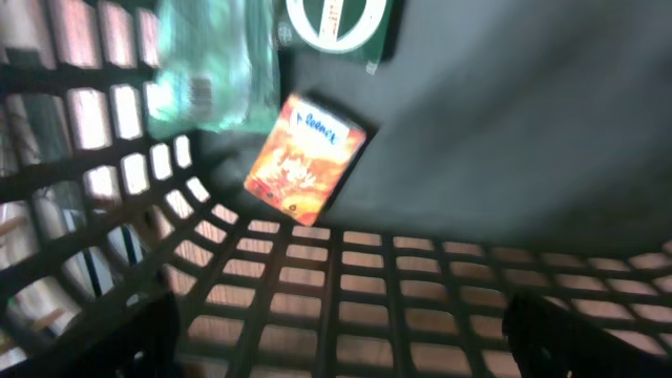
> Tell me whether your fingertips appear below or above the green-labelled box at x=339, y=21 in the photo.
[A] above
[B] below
B
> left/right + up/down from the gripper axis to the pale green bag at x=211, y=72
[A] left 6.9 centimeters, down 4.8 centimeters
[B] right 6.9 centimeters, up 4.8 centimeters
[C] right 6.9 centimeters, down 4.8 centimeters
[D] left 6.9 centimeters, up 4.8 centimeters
D
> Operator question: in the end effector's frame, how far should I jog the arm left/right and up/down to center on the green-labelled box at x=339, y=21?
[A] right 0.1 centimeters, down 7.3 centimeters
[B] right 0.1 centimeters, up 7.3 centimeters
B
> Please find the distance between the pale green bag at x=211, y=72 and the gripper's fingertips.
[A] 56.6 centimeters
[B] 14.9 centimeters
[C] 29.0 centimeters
B
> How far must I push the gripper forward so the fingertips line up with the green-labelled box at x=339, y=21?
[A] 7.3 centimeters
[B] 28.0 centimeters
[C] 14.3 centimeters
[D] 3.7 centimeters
C
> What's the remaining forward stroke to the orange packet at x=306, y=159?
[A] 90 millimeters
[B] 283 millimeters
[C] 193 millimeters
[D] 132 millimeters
D
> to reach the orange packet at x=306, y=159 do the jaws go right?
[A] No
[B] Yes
A
